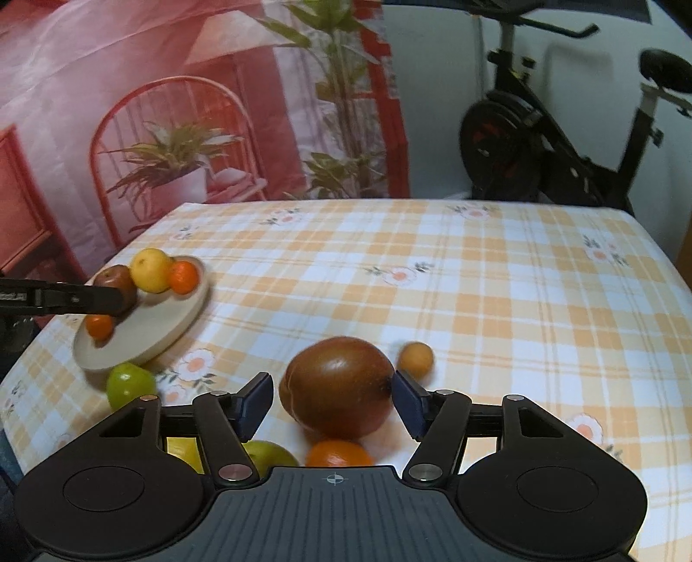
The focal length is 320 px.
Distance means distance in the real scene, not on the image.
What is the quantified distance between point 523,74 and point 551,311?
1108 millimetres

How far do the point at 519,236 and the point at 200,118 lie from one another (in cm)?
70.8

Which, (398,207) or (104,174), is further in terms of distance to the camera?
(104,174)

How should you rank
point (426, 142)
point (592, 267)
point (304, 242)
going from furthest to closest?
point (426, 142) > point (304, 242) > point (592, 267)

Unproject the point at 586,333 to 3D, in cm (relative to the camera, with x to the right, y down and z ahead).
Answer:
(21.0, 2.6, 20.4)

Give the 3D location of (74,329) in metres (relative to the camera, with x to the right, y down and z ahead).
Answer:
(-0.385, 0.040, 0.370)

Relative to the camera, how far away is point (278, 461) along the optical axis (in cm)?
14.2

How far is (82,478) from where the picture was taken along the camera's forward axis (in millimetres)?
44

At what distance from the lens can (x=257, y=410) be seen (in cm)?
11.2

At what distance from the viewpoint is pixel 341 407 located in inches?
5.09

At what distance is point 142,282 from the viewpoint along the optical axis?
33.9cm

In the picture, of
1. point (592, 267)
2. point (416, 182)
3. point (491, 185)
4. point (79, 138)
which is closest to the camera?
point (592, 267)

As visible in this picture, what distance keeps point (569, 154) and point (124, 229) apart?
1.213 m

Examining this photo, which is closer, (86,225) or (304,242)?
(304,242)

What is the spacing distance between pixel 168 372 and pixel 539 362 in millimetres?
316

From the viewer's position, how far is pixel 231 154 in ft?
2.363

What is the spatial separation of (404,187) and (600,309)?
0.934 metres

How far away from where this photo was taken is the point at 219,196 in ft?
2.481

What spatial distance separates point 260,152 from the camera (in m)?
0.762

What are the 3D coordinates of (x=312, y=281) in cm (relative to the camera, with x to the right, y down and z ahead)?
(-2.0, -2.2, 33.5)

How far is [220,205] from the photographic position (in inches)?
23.64

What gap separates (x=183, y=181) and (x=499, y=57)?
1.168 meters

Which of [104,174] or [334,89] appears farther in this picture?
[334,89]
